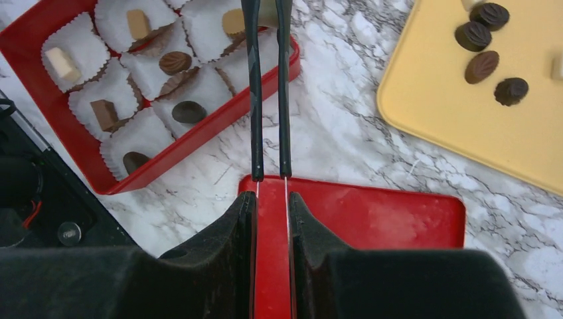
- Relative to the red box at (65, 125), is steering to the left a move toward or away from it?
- toward
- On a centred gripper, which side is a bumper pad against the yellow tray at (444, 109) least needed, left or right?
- left
